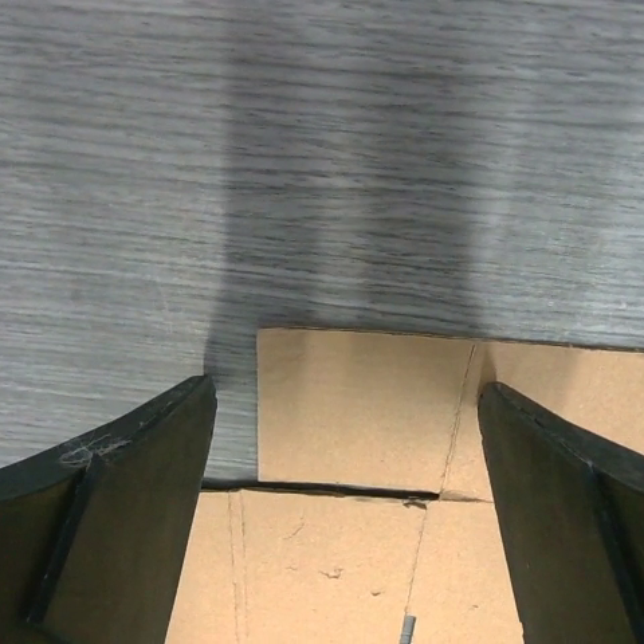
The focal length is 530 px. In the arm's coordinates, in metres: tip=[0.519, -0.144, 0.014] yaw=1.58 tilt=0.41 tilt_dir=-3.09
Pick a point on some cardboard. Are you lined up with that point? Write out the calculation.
Cardboard: pixel (368, 409)
Going straight down, the gripper lands at: (341, 381)
Offset right in the picture ~ 0.008 m
Offset up in the picture ~ -0.010 m
Picture right, in the arm's axes = (cos(yaw), sin(yaw)) = (cos(1.58), sin(1.58)) = (-0.009, 1.000)
Picture up, in the arm's axes = (-sin(yaw), cos(yaw)) = (-1.000, -0.009)
Move = offset right * picture right + offset up * picture up = 0.008 * (-0.009, 1.000) + (-0.010) * (-1.000, -0.009) = (0.010, 0.008) m
New position = tip + move = (0.519, -0.144) + (0.010, 0.008) = (0.529, -0.136) m
Distance to move = sqrt(0.010**2 + 0.008**2) = 0.013 m
Lined up (within 0.02 m)? 0.013 < 0.02, so yes
